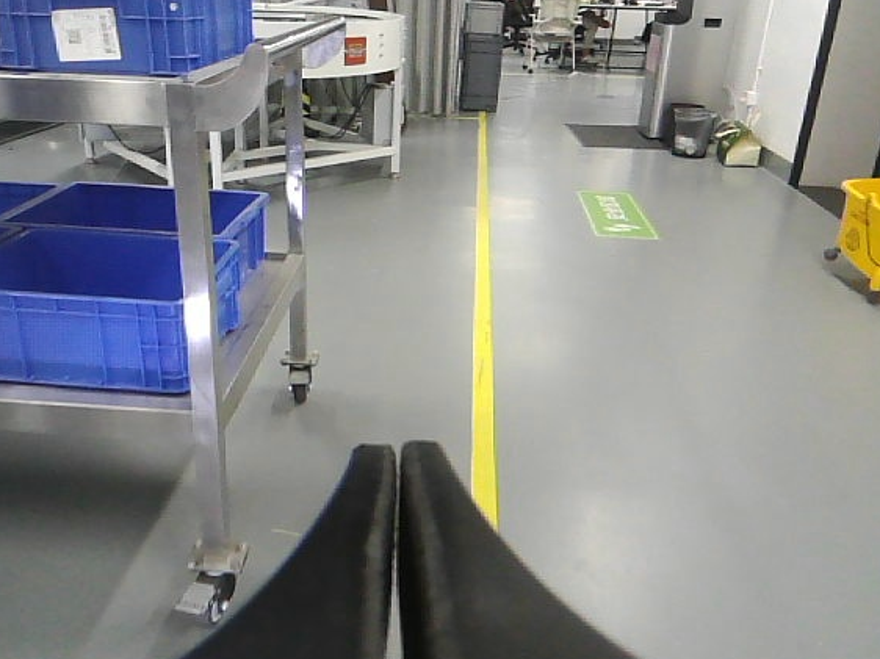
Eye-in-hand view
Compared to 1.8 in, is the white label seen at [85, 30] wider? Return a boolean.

true

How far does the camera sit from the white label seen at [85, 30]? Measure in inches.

46.1 in

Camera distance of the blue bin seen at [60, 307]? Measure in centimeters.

123.0 cm

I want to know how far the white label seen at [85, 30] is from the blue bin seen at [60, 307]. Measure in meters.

0.425 m

